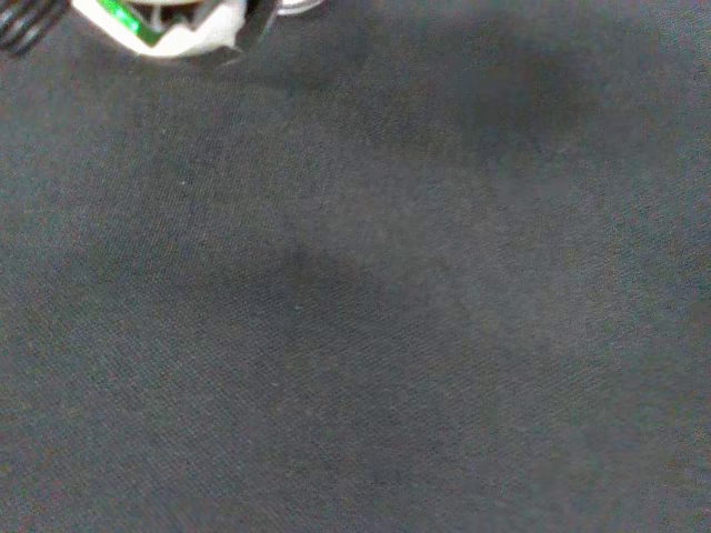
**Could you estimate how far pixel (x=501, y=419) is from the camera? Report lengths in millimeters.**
129 millimeters, roughly.

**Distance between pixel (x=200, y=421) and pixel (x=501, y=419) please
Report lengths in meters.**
About 0.057 meters.

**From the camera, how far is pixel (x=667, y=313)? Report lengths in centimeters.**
Around 13.9 centimeters.

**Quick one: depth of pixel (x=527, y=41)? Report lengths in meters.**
Its depth is about 0.171 meters.

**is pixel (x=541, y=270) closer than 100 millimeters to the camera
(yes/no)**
No.

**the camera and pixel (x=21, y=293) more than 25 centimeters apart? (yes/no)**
No.

